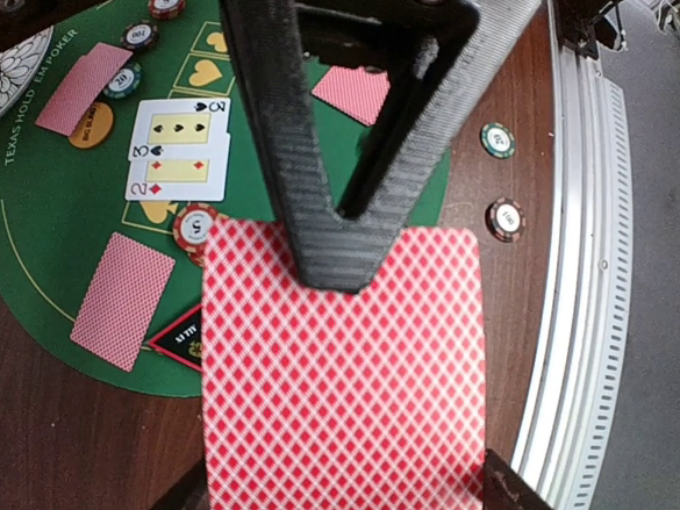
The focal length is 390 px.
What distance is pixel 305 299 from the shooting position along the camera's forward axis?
81 mm

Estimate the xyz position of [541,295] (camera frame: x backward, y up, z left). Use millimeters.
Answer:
(-342, -38, -194)

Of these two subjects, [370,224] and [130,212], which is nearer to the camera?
[370,224]

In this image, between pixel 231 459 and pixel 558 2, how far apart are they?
645 mm

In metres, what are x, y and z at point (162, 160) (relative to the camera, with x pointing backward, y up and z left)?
(-0.308, 0.082, 0.153)

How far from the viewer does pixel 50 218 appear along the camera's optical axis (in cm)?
28.3

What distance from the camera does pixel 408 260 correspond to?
86 mm

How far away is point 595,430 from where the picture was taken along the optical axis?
32.3cm

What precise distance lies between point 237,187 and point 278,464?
0.271 metres

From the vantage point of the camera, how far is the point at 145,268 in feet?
0.952

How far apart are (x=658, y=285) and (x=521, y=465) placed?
28.0 cm

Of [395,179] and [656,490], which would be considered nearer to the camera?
[395,179]

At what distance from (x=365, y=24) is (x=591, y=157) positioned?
1.355 ft

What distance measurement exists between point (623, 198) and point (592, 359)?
200 millimetres

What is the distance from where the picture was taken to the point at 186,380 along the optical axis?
0.279 m

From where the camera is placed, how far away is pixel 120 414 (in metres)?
0.267

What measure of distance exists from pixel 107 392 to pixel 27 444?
10.9cm

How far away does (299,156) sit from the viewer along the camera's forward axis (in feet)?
0.225

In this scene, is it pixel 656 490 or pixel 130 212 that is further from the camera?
pixel 656 490

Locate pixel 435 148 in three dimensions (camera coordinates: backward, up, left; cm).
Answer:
(-7.3, 2.1, -1.8)

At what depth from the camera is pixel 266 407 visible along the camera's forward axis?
0.075 meters

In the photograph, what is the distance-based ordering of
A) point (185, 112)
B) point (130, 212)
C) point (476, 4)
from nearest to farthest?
point (476, 4) → point (130, 212) → point (185, 112)

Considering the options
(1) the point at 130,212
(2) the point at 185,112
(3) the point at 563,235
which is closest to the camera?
(1) the point at 130,212
